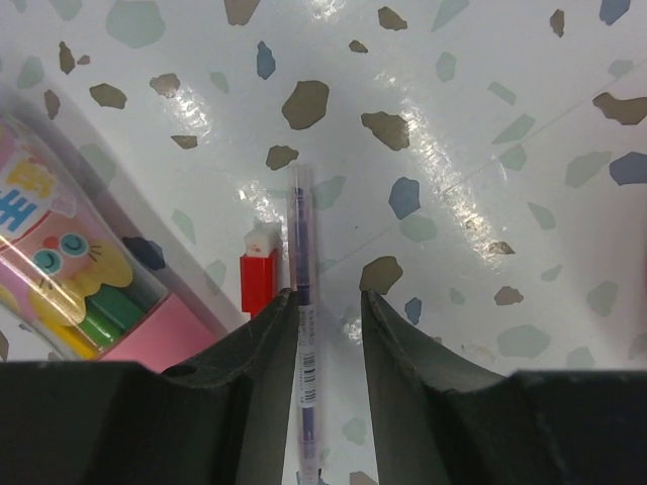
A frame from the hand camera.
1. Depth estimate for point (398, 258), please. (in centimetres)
15.7 centimetres.
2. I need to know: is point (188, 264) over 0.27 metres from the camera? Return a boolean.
False
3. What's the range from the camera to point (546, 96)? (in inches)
5.4 inches.
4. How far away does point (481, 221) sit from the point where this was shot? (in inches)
5.9 inches.
